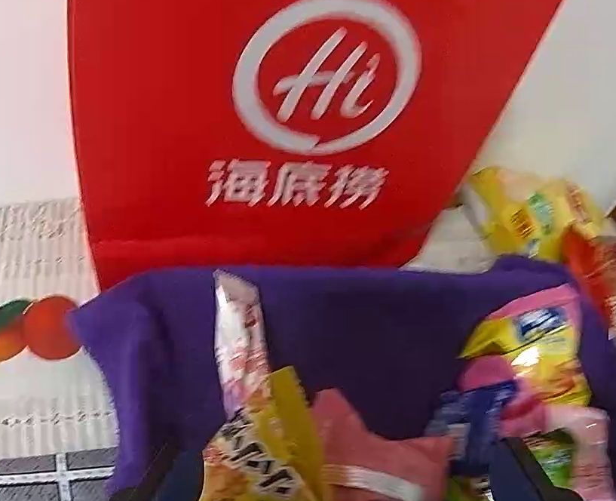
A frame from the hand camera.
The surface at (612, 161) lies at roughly 52.5 cm from the camera.
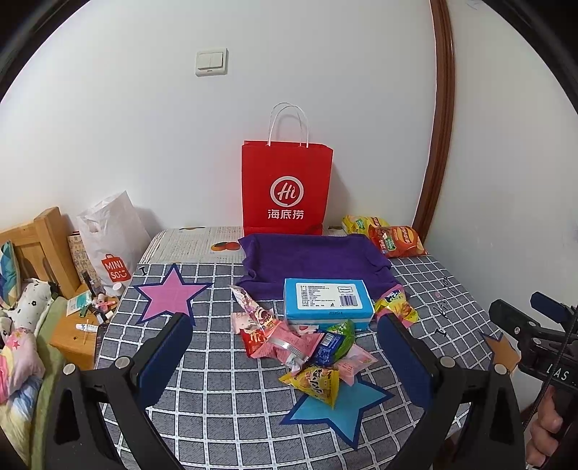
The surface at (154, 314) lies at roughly 37.5 cm from the camera.
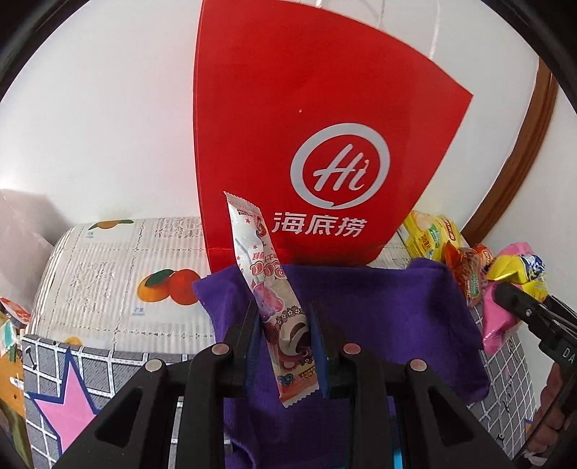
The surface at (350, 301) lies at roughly 25.6 cm from the camera.
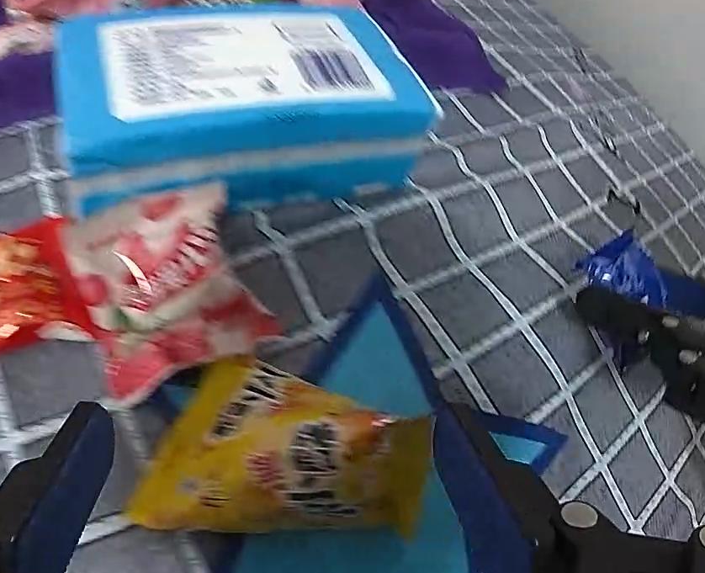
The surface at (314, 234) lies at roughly 22.6 cm from the camera.
